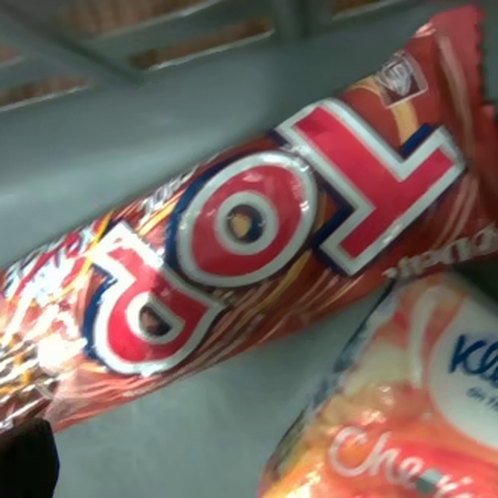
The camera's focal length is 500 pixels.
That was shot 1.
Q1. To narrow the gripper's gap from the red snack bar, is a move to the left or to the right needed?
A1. right

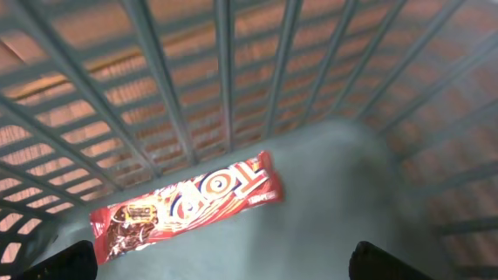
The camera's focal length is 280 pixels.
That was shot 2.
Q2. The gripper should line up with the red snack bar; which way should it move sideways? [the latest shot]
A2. left

